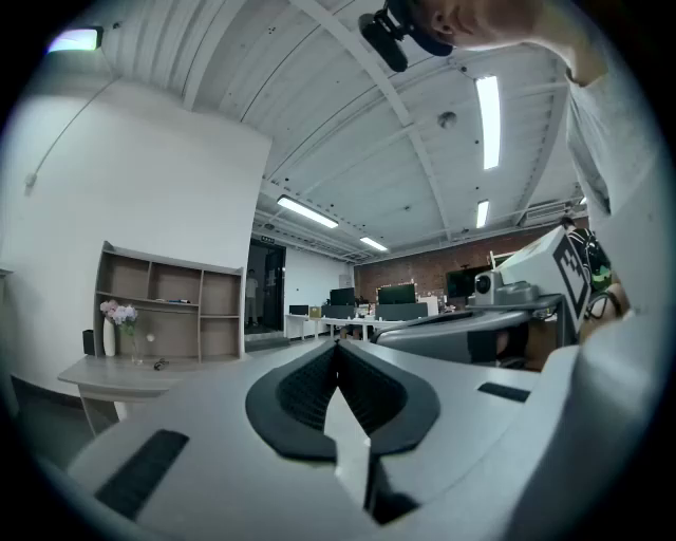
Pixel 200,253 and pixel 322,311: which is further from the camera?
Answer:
pixel 322,311
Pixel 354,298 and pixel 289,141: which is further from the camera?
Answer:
pixel 354,298
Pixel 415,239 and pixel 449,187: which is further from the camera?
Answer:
pixel 415,239
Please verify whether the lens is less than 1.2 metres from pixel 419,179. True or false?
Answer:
false
